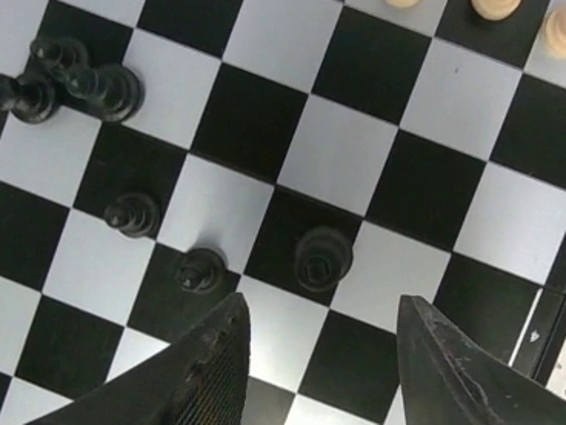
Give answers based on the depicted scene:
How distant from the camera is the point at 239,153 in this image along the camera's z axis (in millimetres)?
226

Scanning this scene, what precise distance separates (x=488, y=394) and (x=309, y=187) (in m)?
0.144

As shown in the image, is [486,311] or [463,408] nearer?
[463,408]

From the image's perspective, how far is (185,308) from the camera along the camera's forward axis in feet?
0.755

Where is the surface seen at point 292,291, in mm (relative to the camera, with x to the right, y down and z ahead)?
(4, 27, 226)

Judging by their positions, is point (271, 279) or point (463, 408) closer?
point (463, 408)

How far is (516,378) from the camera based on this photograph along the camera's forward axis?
93mm

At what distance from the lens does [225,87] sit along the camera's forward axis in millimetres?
226

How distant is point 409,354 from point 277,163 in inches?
4.43

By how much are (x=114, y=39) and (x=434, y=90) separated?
0.357 feet

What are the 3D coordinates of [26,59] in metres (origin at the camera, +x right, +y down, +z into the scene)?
(-0.087, -0.052, 0.234)

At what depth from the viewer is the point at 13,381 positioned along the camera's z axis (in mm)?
238

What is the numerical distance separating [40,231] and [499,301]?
158 mm

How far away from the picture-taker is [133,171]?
231mm

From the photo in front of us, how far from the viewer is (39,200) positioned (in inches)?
9.24

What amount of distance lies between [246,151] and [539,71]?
10.0 cm

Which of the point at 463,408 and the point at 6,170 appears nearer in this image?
the point at 463,408

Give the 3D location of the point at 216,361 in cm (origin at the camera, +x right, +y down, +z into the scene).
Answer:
(-1.0, 2.3, 10.2)

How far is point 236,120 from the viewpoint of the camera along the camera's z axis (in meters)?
0.226

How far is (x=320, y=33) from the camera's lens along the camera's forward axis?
0.728 feet

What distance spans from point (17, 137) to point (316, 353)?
0.414ft
